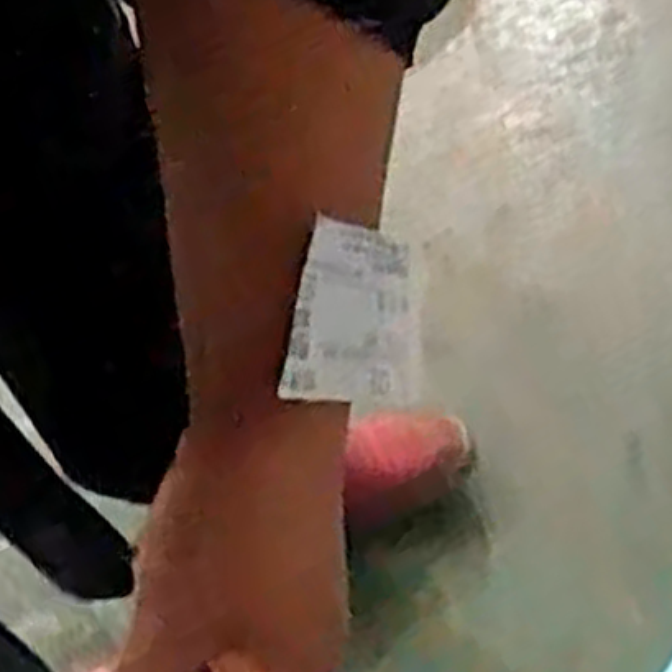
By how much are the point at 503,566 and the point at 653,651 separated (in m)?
0.13

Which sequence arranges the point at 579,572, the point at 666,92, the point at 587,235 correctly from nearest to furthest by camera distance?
the point at 579,572 → the point at 587,235 → the point at 666,92

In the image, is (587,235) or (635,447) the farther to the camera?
(587,235)

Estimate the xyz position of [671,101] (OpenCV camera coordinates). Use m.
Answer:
(0.330, -0.231, 1.145)

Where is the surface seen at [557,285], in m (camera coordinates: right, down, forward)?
(0.193, -0.044, 1.006)

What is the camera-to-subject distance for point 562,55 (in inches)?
46.98

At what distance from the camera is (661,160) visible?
1.09 meters

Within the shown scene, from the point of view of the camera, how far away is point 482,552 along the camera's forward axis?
2.709 ft

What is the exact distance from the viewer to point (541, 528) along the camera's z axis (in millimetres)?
868

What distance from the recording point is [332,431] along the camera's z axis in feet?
1.12

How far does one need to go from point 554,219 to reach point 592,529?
1.093ft

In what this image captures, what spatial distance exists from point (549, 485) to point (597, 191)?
32.0 centimetres

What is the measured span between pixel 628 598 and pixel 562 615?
46 mm

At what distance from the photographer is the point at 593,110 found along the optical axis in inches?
45.11

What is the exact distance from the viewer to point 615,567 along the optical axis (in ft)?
2.65

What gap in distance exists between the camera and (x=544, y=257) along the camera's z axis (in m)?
1.03

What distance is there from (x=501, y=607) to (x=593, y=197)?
437 millimetres

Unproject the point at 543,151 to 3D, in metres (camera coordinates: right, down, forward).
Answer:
(0.200, -0.177, 1.125)

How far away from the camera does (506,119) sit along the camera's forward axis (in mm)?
1150

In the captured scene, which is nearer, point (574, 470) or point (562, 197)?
point (574, 470)

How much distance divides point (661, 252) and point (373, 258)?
71.7 cm

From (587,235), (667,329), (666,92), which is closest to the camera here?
(667,329)
